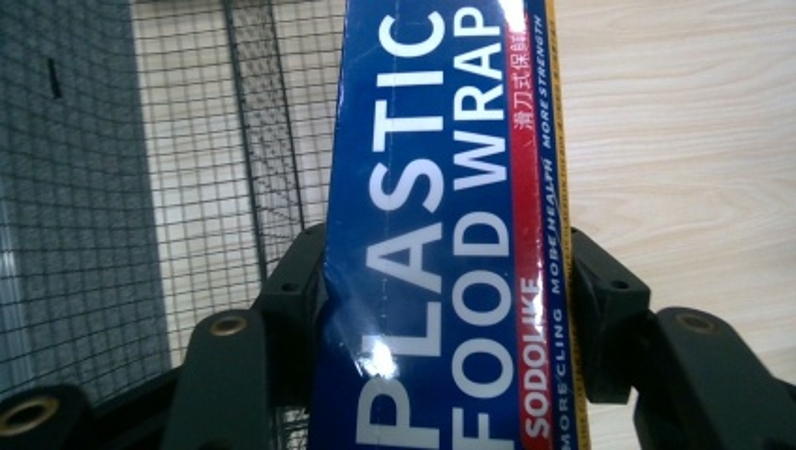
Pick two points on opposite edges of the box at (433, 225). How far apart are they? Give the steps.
Physical size ≈ 4.8 cm
Endpoints: (329, 225), (567, 225)
Size in pixels = 567 - 329 = 238 px
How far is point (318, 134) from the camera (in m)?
0.343
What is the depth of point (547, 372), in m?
0.072
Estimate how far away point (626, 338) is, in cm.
7.3
